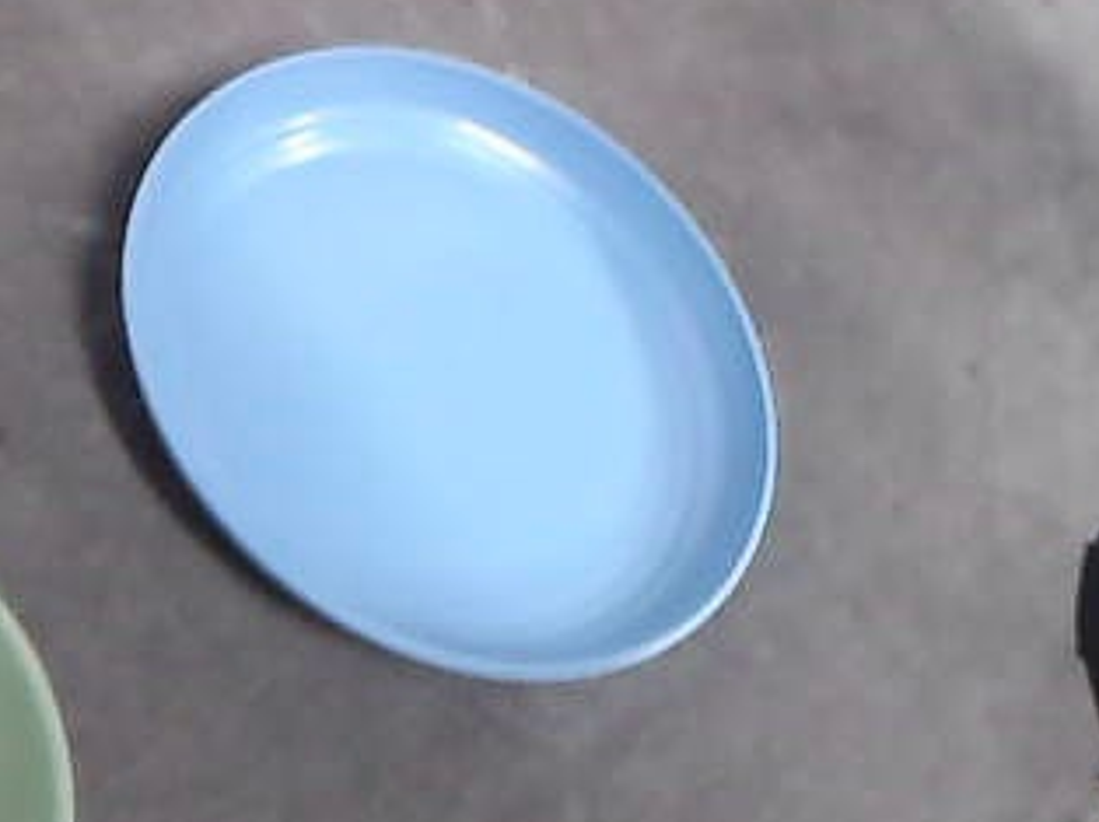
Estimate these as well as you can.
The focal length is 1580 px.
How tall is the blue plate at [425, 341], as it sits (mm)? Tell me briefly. As it sits, the blue plate at [425, 341] is 20 mm tall.
